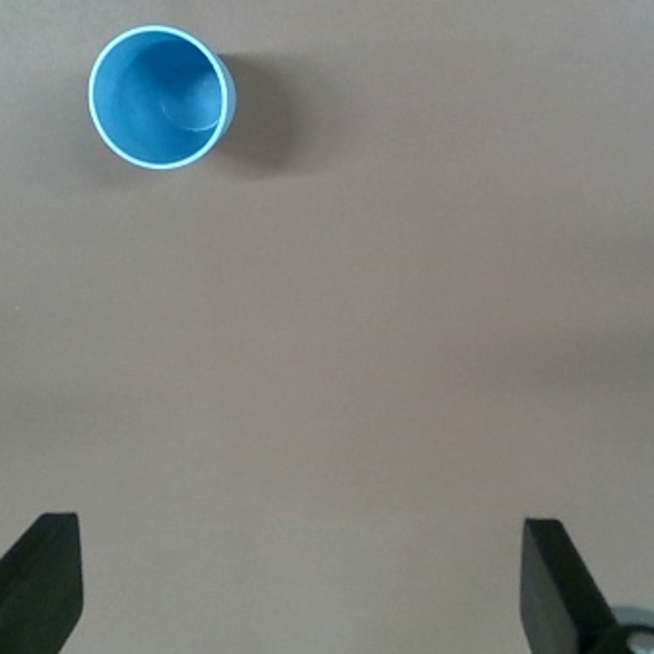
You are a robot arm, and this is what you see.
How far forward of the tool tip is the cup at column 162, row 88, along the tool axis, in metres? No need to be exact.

0.37 meters.

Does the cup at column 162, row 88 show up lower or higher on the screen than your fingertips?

Higher.

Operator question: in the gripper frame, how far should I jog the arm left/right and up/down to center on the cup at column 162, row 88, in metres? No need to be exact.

Left by 0.12 meters, up by 0.14 meters.

